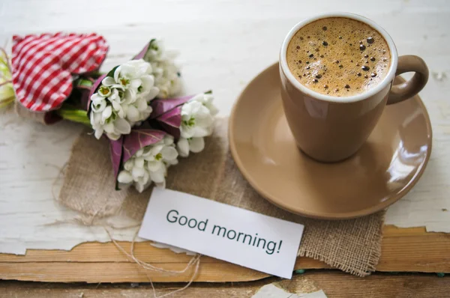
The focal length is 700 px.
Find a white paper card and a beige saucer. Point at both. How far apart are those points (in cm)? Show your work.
White paper card: at (223, 231), depth ~ 43.1 cm
Beige saucer: at (325, 180), depth ~ 42.4 cm
Difference in the image plane ~ 7.0 cm
Depth difference = 43.1 - 42.4 = 0.7 cm
Total distance = sqrt(difference in the image plane**2 + depth difference**2) = sqrt(7.0**2 + 0.7**2) = 7.0 cm
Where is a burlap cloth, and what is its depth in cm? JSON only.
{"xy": [223, 189], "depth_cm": 44.6}
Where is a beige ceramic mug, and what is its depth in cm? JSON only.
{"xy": [346, 113], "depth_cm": 37.8}
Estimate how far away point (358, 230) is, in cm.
42.2
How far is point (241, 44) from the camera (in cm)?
49.9
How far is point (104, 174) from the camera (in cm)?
46.0
